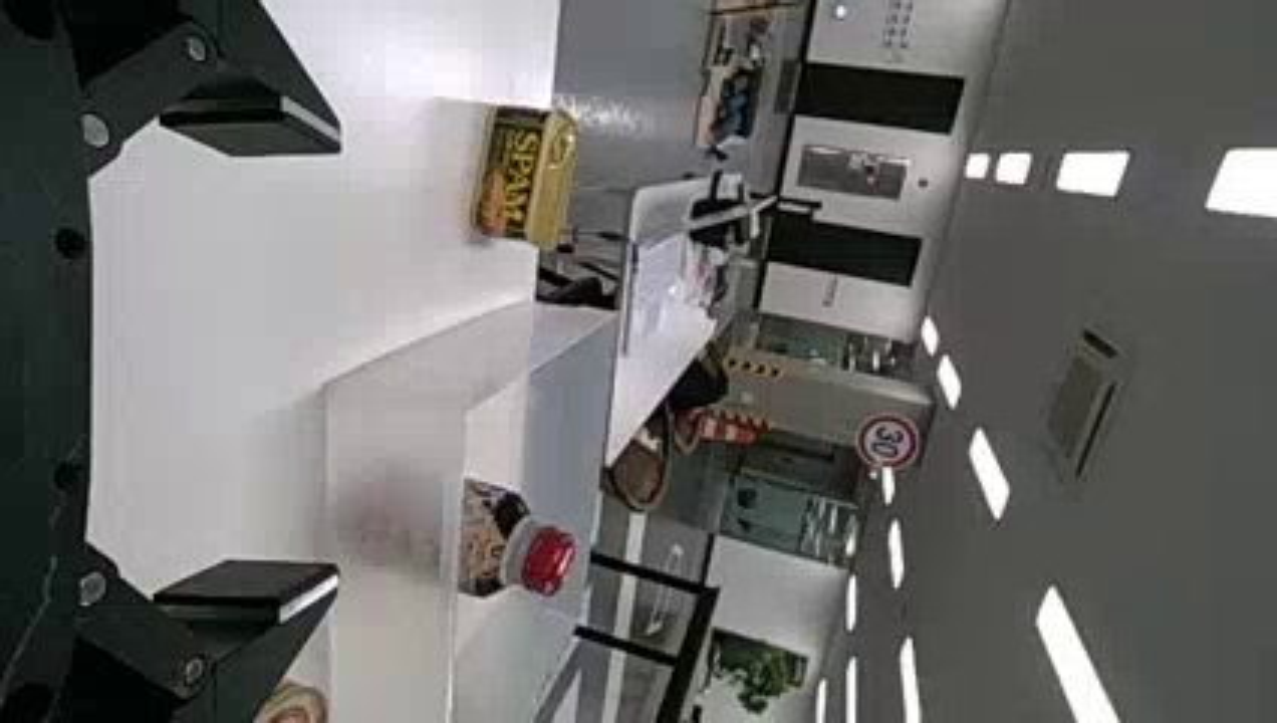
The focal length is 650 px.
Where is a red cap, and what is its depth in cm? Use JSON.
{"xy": [552, 552], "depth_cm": 36.7}
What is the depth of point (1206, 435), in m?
2.77
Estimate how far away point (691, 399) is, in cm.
226.2
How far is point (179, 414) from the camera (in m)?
0.28
